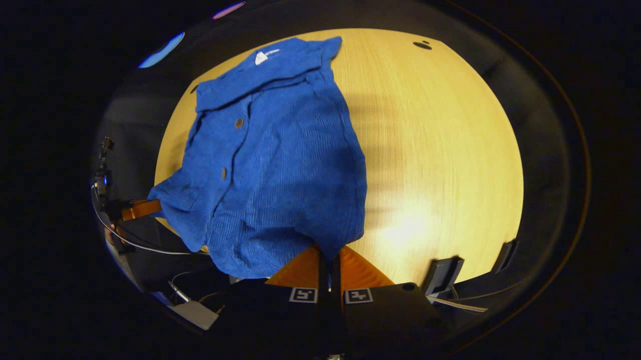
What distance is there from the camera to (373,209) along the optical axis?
0.200 metres

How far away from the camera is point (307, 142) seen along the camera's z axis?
0.714ft

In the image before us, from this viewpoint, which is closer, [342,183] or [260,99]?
[342,183]

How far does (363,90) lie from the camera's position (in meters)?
0.223

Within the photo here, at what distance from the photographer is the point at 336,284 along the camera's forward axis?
0.075 metres

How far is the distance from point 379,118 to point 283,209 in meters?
0.206

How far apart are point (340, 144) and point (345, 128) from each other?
0.029 metres

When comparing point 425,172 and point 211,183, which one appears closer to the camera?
point 425,172

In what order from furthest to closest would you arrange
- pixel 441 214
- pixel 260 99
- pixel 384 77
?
pixel 260 99, pixel 384 77, pixel 441 214

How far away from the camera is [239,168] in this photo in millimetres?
252

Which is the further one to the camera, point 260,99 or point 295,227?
point 260,99

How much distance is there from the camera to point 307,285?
0.074 meters

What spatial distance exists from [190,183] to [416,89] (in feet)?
1.765

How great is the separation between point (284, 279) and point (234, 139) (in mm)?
286

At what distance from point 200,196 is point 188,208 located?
0.065 m

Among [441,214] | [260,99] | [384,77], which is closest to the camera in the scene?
[441,214]

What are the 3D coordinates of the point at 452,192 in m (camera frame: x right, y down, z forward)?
(0.185, 0.013, 0.170)

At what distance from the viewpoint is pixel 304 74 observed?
0.783 ft

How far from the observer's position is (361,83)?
0.225 m

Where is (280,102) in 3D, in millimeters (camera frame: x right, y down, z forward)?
(-75, -170, 252)

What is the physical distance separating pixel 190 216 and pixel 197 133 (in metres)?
0.244

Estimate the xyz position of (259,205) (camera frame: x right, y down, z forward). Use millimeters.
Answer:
(-95, 37, 229)

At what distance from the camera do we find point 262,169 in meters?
0.231
